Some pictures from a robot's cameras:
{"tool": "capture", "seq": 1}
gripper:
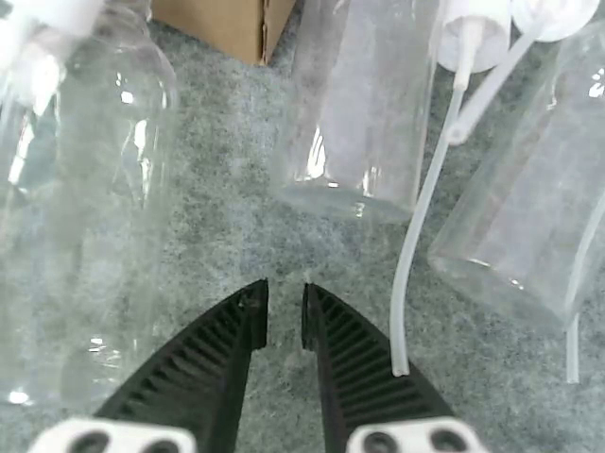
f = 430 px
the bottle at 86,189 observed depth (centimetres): 13.8
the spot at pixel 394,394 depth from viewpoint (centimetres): 9.4
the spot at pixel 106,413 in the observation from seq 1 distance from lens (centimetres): 7.8
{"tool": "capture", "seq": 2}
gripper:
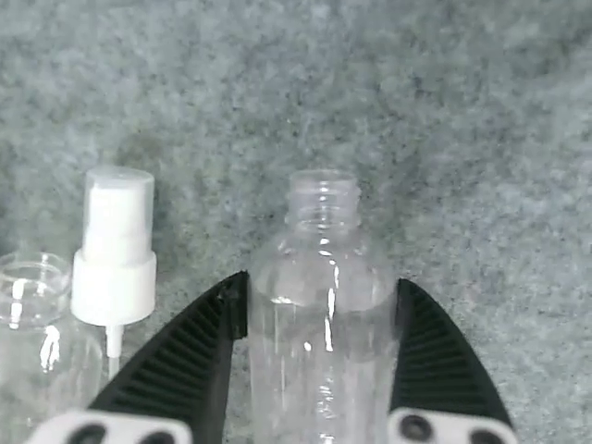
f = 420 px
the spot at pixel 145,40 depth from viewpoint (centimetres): 12.0
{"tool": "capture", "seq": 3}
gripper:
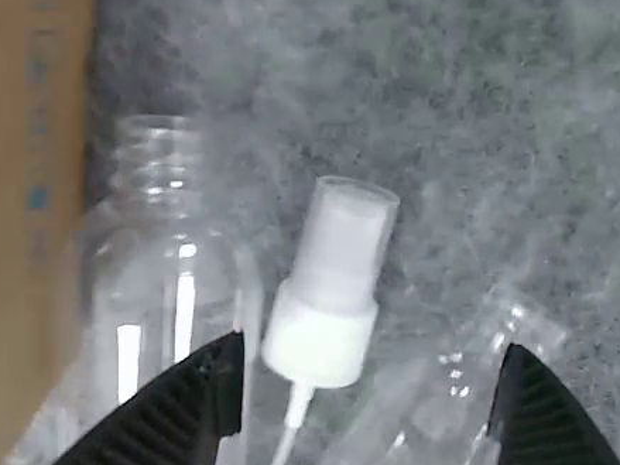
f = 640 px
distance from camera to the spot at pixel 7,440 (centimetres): 12.8
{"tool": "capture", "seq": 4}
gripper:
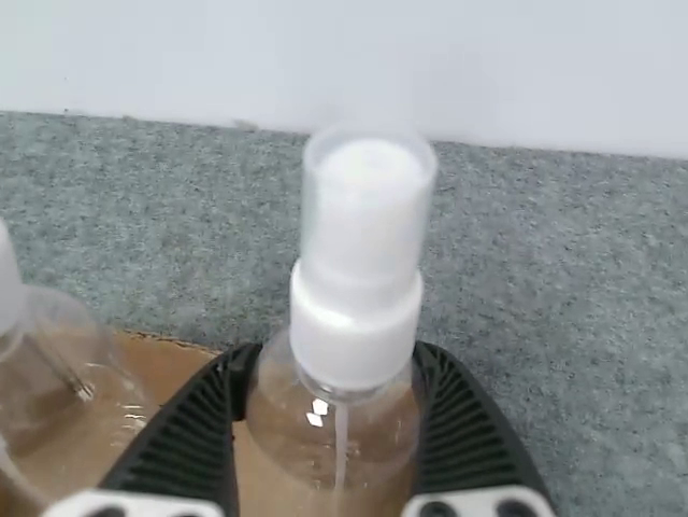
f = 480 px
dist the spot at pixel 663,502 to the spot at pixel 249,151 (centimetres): 31.8
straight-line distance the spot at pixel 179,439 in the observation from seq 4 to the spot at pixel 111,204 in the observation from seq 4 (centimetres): 27.4
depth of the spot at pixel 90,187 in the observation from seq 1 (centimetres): 13.8
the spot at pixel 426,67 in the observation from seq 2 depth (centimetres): 12.4
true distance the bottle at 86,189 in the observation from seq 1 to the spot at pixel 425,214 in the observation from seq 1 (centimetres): 11.3
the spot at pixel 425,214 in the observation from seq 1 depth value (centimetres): 14.8
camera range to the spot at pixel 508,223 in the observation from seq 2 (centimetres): 13.8
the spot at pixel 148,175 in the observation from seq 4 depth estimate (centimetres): 33.6
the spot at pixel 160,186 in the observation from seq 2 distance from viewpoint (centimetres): 13.3
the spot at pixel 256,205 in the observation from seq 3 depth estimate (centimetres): 14.9
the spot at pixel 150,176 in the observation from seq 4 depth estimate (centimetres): 33.6
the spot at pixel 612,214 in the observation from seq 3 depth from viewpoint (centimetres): 14.8
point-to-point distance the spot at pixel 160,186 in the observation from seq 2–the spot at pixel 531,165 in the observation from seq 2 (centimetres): 11.8
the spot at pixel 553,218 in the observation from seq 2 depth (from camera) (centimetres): 13.8
